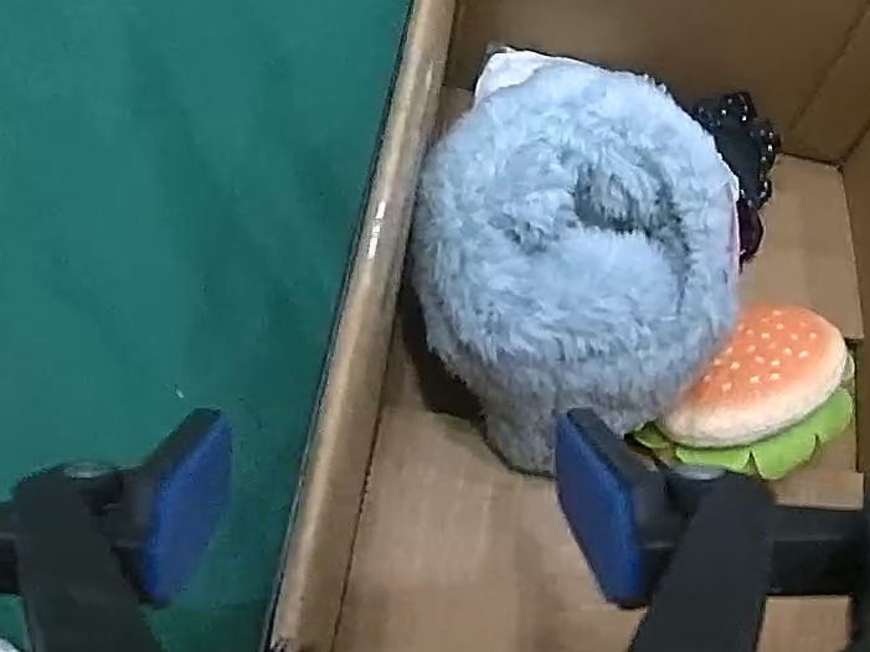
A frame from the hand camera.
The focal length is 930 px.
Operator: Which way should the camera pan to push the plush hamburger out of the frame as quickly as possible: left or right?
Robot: left
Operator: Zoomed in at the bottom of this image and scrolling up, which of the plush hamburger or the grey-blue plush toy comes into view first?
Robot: the plush hamburger
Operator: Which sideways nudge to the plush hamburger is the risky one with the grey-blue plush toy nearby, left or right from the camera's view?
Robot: left
